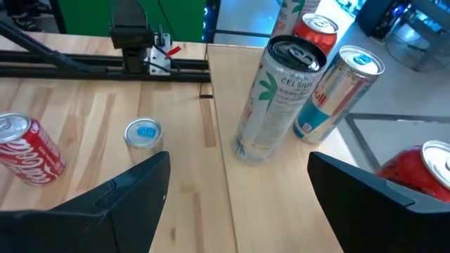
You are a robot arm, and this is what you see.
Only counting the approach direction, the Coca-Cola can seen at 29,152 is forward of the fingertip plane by 18.4 centimetres.
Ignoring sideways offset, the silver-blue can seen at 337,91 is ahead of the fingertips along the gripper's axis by 16.8 centimetres.
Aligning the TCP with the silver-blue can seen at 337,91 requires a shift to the right.
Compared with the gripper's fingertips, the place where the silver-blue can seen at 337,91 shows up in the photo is higher.
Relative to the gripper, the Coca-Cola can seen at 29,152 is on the left.
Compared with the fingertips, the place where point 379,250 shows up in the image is lower.
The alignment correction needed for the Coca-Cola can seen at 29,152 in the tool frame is 28.2 centimetres left and 9.1 centimetres down.
